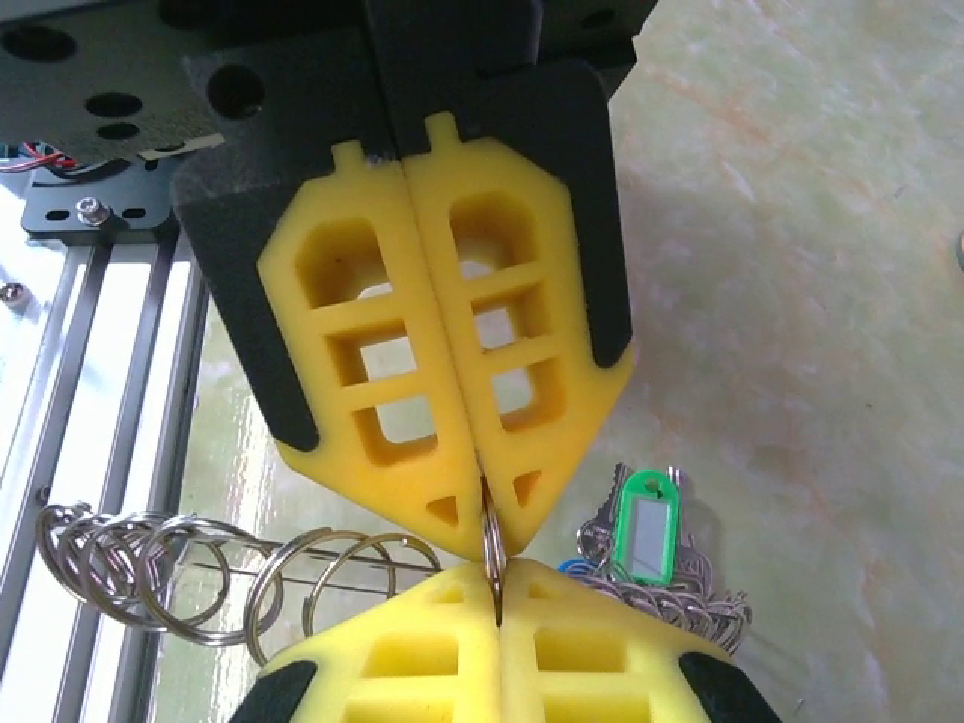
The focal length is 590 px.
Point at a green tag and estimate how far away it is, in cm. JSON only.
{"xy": [648, 508], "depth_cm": 22.0}
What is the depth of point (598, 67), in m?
0.112
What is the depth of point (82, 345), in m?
0.257
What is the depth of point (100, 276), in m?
0.272
